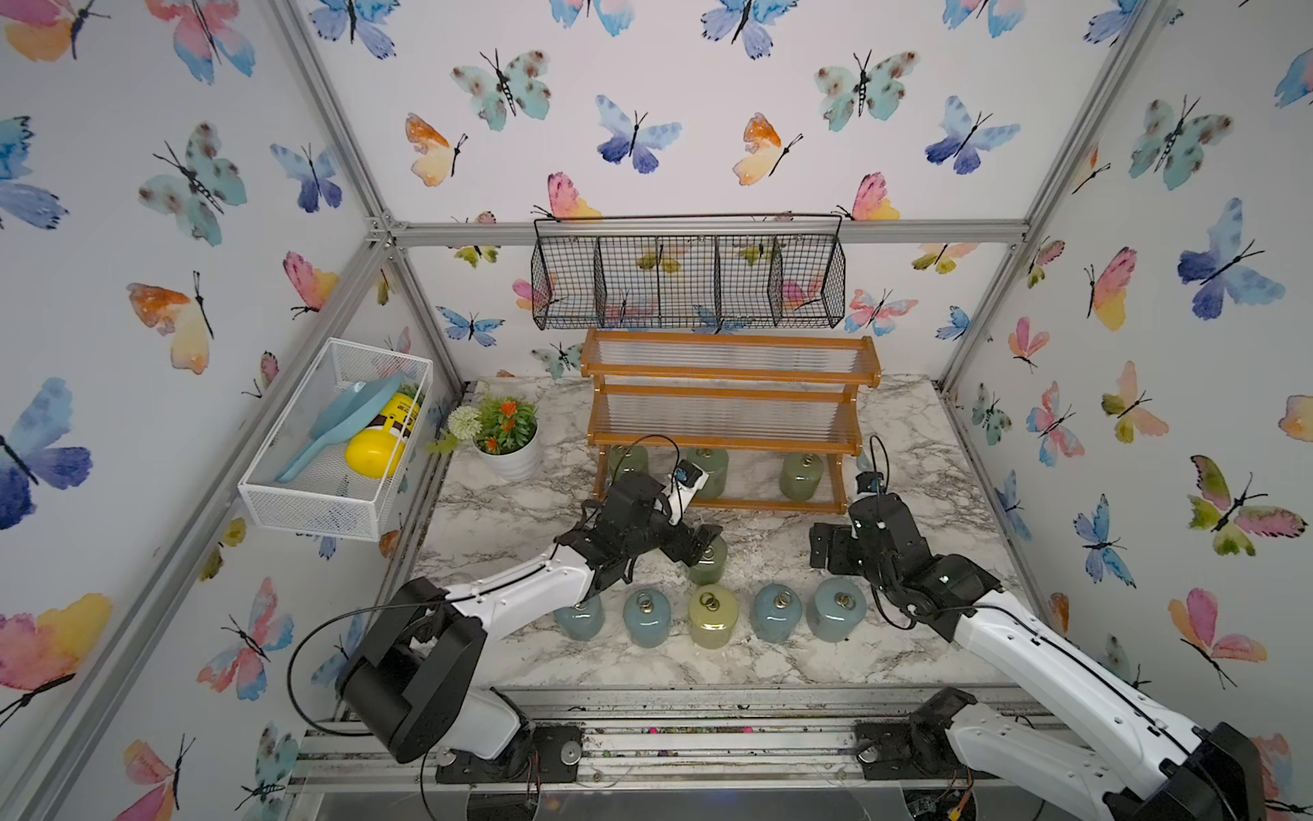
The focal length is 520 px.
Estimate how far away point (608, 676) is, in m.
0.828
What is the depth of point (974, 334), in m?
1.128
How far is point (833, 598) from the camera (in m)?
0.813
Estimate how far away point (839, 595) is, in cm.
81.1
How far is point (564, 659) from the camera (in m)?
0.844
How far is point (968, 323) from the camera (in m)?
1.135
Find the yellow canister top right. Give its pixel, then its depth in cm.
(713, 611), 80.5 cm
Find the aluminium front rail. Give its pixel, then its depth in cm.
(753, 737), 77.5 cm
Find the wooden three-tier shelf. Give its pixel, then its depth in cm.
(771, 421), 116.5 cm
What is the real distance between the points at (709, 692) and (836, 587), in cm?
26.5
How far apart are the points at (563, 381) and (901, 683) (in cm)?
92.6
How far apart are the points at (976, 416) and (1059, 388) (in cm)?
25.8
